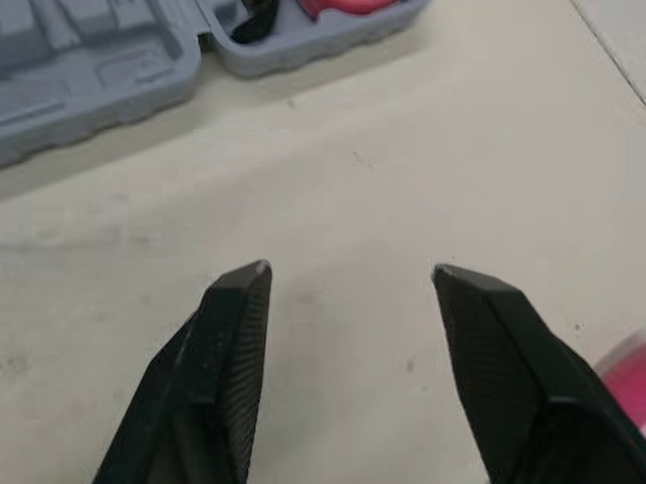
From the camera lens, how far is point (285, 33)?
179 millimetres

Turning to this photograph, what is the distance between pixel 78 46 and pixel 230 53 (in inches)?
2.33

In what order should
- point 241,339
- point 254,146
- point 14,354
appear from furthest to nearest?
point 254,146, point 14,354, point 241,339

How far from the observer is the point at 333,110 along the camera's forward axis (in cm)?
18.3

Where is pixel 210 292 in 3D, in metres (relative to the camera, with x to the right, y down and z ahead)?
(-0.021, 0.009, 0.074)

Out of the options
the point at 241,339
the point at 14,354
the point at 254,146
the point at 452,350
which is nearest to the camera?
the point at 241,339

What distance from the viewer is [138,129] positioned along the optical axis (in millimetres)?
160

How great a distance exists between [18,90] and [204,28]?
0.073 m

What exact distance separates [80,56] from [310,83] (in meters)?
0.094

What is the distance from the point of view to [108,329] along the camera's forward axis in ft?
0.463

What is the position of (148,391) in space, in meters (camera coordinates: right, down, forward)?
(-0.028, 0.023, 0.062)

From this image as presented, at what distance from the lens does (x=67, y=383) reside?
0.134 m

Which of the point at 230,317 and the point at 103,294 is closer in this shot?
the point at 230,317

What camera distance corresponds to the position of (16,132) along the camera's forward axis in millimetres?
135

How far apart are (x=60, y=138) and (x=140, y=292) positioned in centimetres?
6.5

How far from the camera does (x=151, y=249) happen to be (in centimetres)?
15.1

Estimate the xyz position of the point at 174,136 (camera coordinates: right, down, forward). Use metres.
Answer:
(-0.062, -0.045, 0.162)

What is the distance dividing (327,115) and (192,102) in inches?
2.34

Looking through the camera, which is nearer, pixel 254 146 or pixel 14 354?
pixel 14 354

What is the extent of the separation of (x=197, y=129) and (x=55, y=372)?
0.105 meters

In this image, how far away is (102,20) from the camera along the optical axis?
0.155 meters

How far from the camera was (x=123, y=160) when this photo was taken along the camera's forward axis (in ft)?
0.511
